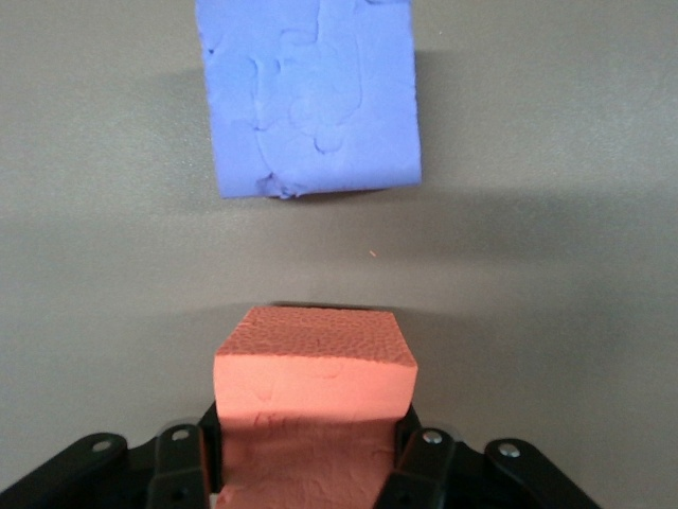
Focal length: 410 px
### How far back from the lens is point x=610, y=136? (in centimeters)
17.4

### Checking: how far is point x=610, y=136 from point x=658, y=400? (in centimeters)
12.5

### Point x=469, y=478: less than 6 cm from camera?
no

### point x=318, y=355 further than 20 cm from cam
no

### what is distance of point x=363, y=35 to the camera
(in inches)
4.6

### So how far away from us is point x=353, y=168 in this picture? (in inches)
4.8

